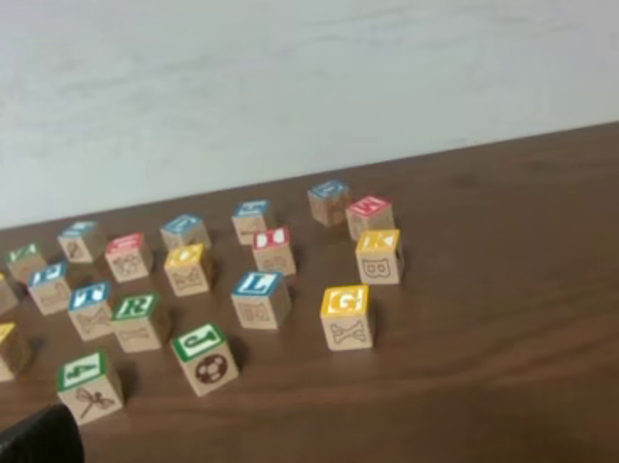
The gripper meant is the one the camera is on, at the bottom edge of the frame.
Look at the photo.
the cube located at (203,354) camera range = 13.4 inches
the cube located at (203,354) sideways distance from gripper = 3.5 inches to the left
